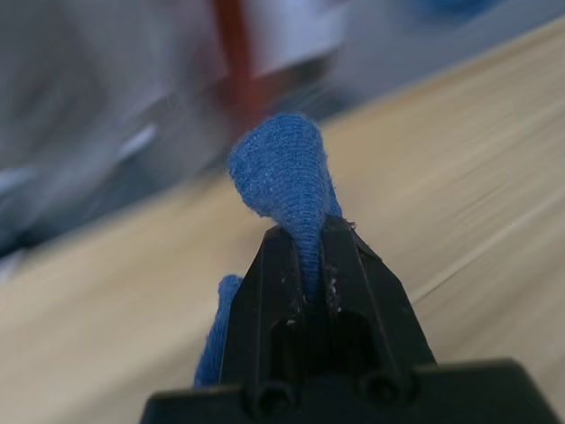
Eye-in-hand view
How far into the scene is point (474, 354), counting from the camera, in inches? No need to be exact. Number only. 6
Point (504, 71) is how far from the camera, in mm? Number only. 229
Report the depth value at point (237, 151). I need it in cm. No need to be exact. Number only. 10
